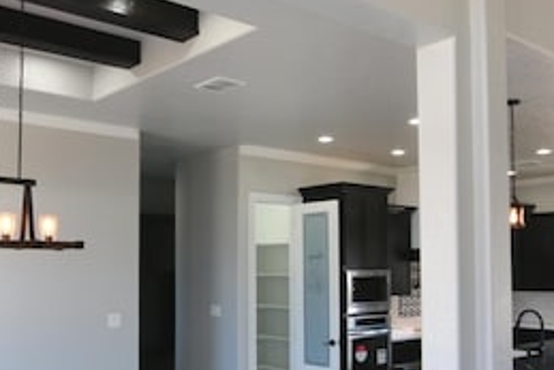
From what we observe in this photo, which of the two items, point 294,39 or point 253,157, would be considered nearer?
point 294,39

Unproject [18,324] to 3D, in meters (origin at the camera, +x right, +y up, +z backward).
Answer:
(-1.99, -1.07, -4.86)

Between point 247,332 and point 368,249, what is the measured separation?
4.93 ft

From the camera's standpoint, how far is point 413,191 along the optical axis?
841 cm

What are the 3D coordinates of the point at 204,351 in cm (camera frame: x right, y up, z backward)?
(-77, -174, -669)

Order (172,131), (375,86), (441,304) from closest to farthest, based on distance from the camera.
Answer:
(441,304) < (375,86) < (172,131)

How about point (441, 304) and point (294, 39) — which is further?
point (294, 39)

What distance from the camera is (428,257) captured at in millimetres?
2859

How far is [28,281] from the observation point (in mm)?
4947

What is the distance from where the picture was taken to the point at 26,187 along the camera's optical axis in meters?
3.55

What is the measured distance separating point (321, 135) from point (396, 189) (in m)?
2.61

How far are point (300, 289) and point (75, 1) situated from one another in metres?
4.21

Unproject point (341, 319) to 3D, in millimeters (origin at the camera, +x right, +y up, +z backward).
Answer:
(612, -1324, -6396)

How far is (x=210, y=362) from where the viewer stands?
6593mm

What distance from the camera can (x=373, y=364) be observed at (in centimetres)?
664

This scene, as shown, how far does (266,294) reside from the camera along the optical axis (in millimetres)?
7432

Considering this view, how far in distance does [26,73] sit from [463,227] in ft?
10.3

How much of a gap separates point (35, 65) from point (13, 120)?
63cm

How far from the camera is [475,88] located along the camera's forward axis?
2923 millimetres

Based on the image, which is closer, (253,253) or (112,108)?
(112,108)

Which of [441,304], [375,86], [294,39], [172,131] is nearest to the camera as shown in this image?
[441,304]

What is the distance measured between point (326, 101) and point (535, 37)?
1654mm

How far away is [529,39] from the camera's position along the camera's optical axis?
3.56 meters
